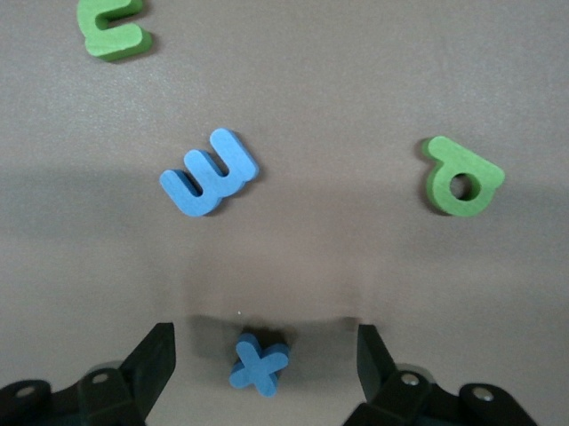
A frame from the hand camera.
The small green letter seen at (455,160) lies roughly 11.7 cm from the fingertips.
The gripper-frame vertical offset from the gripper line to the small blue x-shaped letter seen at (258,368) comes out to 0.3 cm down.
